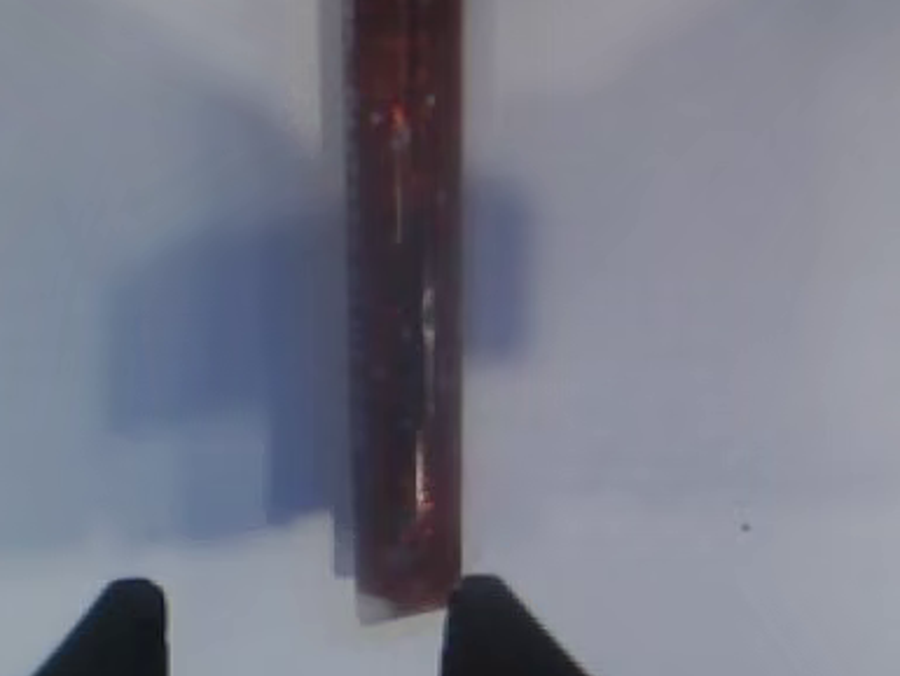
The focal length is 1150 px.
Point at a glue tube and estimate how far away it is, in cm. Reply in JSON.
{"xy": [403, 253], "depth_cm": 13.7}
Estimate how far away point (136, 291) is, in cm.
14.2
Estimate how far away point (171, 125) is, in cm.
13.8
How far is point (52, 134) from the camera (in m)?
0.136
